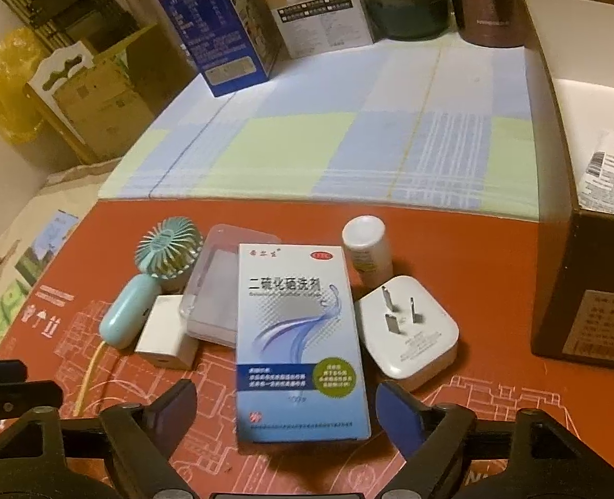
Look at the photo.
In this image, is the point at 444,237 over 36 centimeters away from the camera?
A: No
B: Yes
A
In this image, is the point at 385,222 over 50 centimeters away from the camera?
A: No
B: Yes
A
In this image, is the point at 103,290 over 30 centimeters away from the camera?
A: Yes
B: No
A
